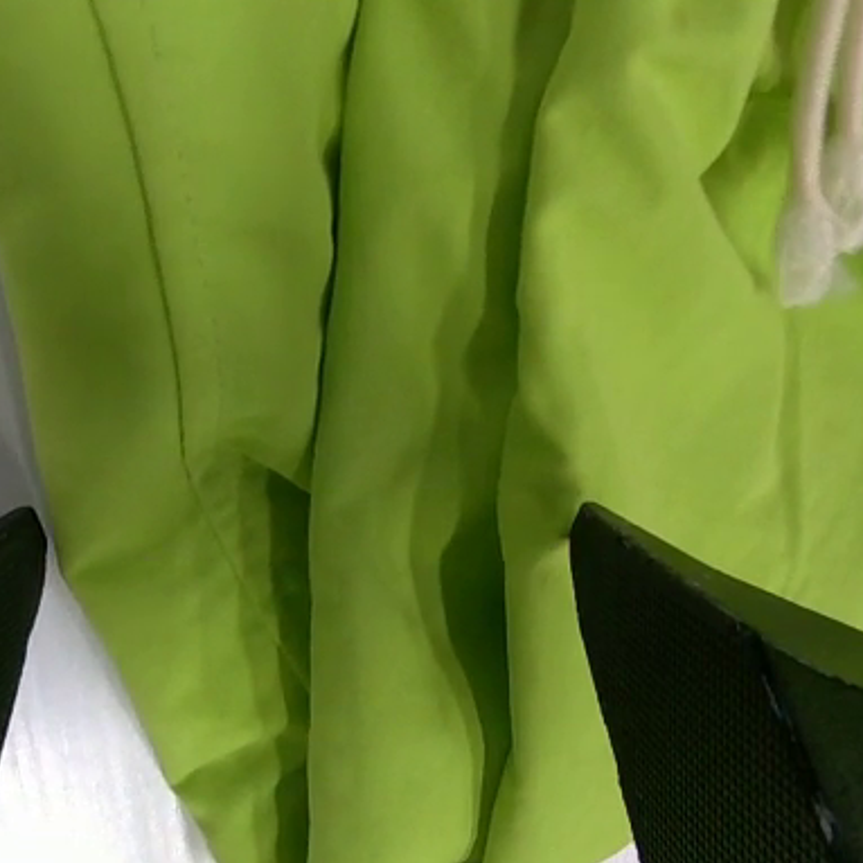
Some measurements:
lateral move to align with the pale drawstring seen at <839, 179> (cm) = 10.0 right
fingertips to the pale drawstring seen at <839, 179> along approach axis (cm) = 5.4
